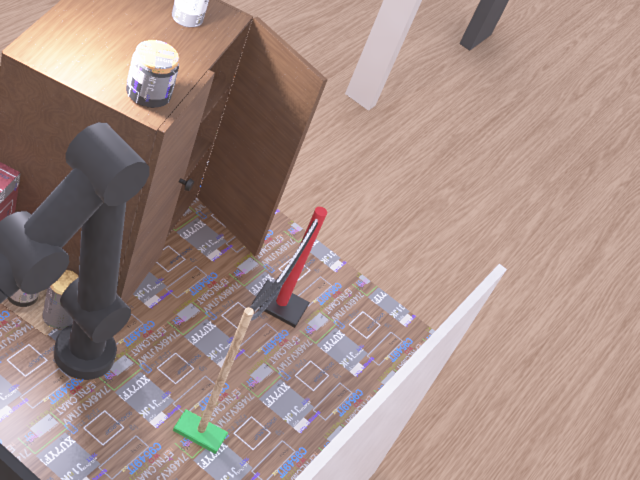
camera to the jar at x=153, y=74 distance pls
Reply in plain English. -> The distance between the lens and the jar at x=153, y=74 is 1.89 meters.
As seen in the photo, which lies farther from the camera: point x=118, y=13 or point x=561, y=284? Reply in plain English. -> Of point x=118, y=13 and point x=561, y=284, the more remote from the camera is point x=561, y=284.
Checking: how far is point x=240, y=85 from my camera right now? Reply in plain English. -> Relative to the camera, point x=240, y=85 sits at a depth of 2.33 meters.
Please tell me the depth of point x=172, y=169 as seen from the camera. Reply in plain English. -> From the viewpoint of this photo, point x=172, y=169 is 2.12 meters away.
